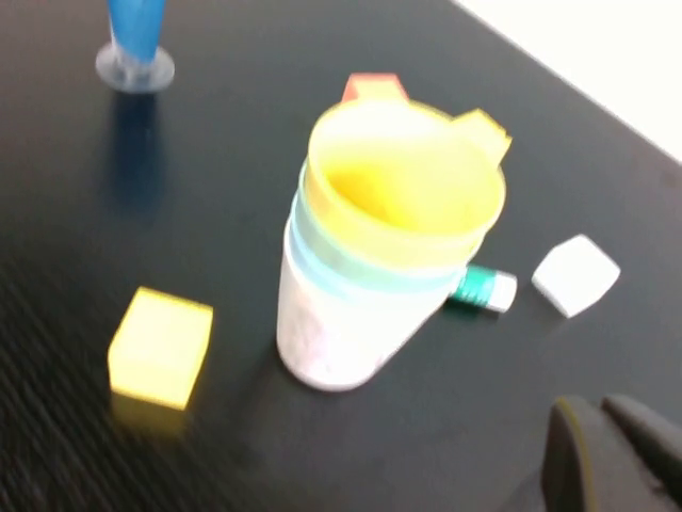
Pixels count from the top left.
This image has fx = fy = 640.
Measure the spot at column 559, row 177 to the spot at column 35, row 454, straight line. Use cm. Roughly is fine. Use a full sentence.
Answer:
The Euclidean distance from the spot at column 559, row 177 to the spot at column 35, row 454 measures 38 cm.
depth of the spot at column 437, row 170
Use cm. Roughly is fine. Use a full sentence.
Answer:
In this image, the depth of the spot at column 437, row 170 is roughly 29 cm.
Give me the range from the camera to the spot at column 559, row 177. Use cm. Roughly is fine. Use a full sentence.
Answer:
In this image, the depth of the spot at column 559, row 177 is roughly 47 cm.
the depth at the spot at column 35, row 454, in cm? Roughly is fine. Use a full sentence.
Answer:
In this image, the depth of the spot at column 35, row 454 is roughly 27 cm.
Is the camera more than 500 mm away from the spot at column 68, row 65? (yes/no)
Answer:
no
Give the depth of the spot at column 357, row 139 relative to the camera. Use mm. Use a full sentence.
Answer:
The spot at column 357, row 139 is at a depth of 278 mm.
